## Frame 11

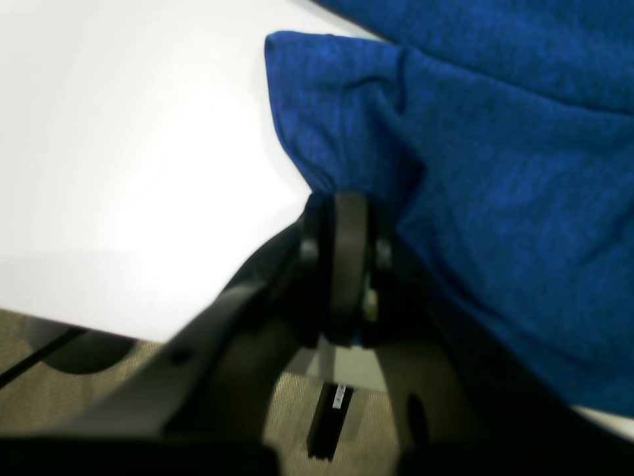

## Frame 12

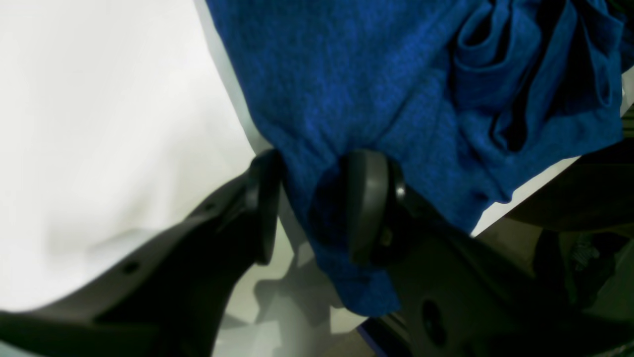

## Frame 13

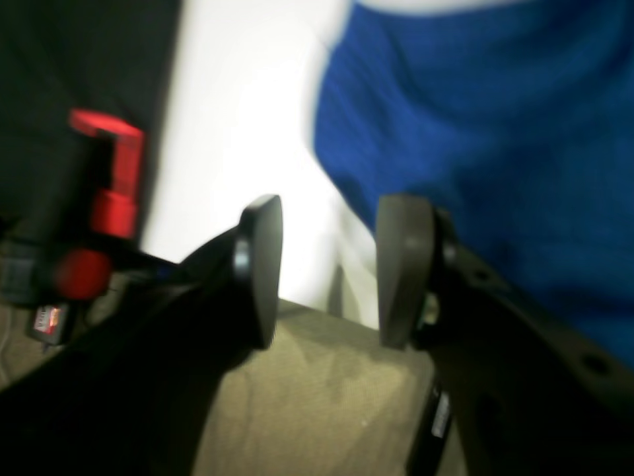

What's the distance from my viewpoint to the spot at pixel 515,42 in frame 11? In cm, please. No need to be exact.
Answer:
14
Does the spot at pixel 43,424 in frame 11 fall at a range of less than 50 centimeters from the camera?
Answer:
No
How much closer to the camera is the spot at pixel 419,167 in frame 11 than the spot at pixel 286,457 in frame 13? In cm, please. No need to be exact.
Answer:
80
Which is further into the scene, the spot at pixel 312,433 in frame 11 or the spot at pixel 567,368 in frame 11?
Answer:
spot at pixel 312,433 in frame 11
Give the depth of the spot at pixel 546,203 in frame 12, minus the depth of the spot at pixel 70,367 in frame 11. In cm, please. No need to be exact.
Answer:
-15
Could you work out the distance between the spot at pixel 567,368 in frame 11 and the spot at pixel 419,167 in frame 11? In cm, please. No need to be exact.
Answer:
11
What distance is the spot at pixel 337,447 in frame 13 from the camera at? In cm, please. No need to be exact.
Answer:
92
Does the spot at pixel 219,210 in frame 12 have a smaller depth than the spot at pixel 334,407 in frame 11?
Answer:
Yes
